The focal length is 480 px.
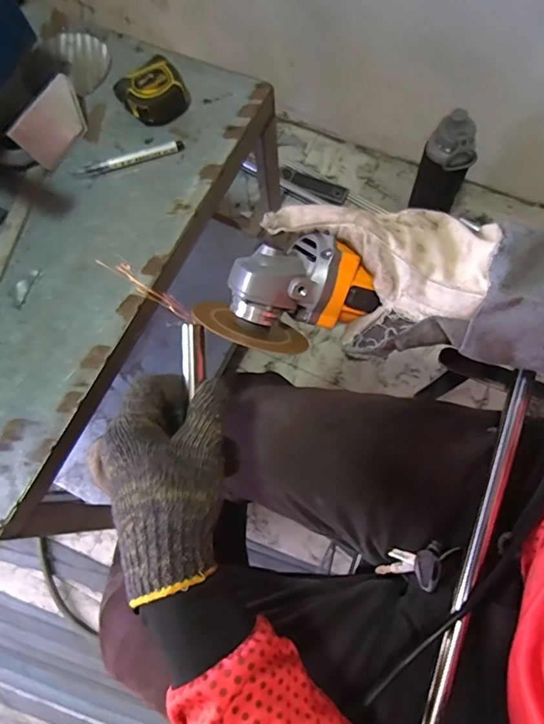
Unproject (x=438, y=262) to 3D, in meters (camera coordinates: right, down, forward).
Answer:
(0.122, -0.073, 0.353)

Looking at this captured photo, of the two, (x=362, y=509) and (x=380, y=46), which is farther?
(x=380, y=46)

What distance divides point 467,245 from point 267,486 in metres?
0.268

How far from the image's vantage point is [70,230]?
56.3cm

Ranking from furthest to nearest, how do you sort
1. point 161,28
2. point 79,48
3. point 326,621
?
1. point 161,28
2. point 79,48
3. point 326,621

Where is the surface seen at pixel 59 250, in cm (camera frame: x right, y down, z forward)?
(-24.6, -12.9, 55.8)

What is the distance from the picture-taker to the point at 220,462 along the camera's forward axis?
0.328 meters

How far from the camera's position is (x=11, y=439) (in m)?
0.497

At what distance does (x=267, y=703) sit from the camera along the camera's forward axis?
27.5cm

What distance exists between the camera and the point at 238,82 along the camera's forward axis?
61.8 cm

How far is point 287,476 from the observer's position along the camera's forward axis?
437mm

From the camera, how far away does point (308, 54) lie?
3.455 feet

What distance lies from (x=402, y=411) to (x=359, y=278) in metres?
0.132

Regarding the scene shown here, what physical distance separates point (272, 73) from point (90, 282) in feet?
2.870

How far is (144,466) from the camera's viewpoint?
303 mm

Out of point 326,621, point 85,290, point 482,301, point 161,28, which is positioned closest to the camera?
point 482,301

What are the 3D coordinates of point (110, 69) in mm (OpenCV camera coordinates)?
(-214, -387, 635)

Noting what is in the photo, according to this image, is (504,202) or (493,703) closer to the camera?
(493,703)

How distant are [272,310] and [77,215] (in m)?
0.335

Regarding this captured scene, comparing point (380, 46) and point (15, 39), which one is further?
point (380, 46)

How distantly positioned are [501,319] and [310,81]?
3.282ft

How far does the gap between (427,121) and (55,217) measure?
85.4 cm

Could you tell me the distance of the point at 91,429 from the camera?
899 mm
